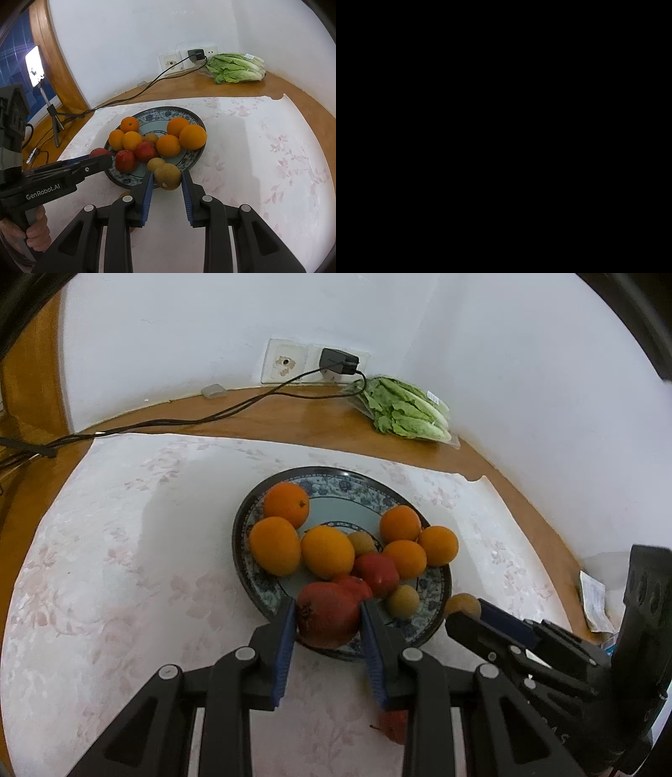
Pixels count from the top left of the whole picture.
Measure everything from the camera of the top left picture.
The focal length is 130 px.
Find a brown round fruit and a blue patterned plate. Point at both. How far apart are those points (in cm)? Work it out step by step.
Brown round fruit: pixel (167, 176), depth: about 11.4 cm
Blue patterned plate: pixel (195, 120), depth: about 21.4 cm
Difference across the image: about 8.2 cm
Depth difference = 21.4 - 11.4 = 10.0 cm
Straight-line distance = sqrt(difference across the image^2 + depth difference^2) = sqrt(8.2^2 + 10.0^2) = 12.9 cm
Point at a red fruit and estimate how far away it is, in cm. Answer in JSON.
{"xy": [98, 151], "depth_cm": 15.4}
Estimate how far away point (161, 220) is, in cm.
13.1
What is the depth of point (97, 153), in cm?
15.1
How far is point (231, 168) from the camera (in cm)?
15.6
